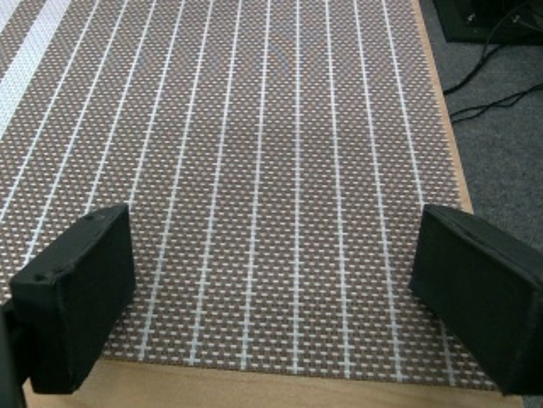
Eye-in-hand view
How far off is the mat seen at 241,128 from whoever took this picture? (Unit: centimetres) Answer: about 12.9 cm
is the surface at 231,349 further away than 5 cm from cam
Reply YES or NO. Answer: YES
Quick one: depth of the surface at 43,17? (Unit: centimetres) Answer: about 15.2 cm
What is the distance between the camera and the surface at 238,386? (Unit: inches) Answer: about 3.5 in
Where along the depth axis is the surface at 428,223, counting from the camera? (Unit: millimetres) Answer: about 85 mm
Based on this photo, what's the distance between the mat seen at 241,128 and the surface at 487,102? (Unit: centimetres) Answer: about 115.5 cm
